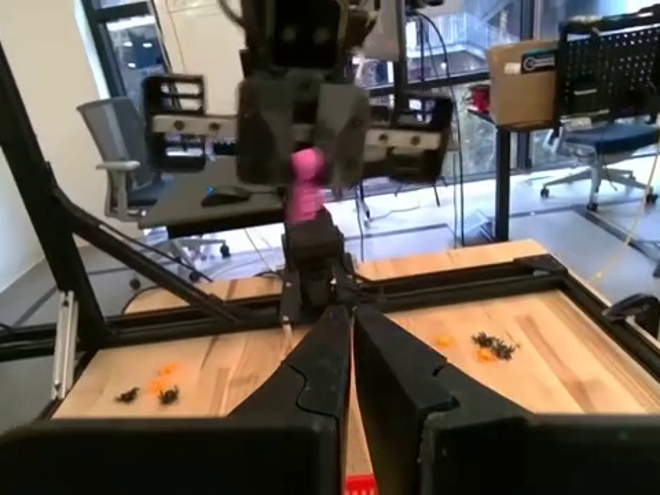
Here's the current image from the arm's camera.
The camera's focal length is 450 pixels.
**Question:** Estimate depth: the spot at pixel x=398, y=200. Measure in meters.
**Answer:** 3.557 m

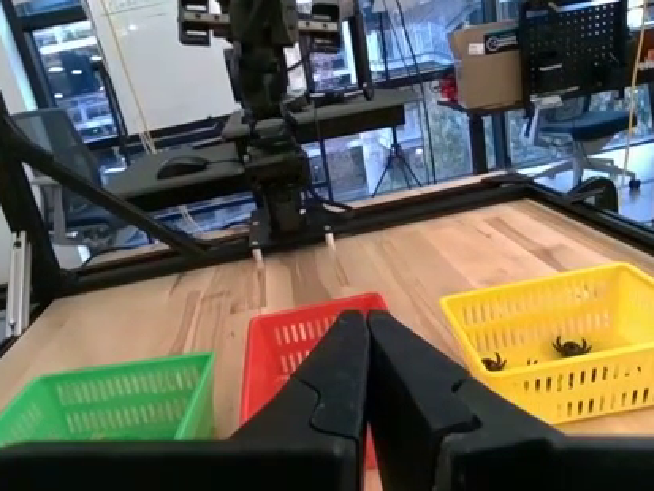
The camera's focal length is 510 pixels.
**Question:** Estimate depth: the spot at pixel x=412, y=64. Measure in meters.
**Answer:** 3.585 m

